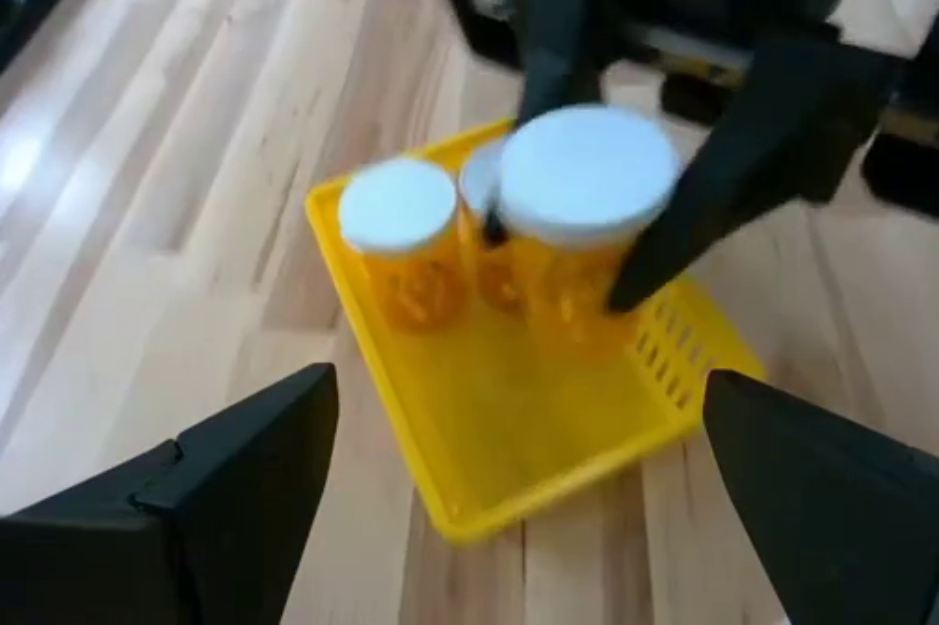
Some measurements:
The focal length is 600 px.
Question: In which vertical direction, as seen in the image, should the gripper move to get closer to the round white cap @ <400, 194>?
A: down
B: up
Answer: B

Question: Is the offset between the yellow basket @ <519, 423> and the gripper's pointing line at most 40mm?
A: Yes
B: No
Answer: B

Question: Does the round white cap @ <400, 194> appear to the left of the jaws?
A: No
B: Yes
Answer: B

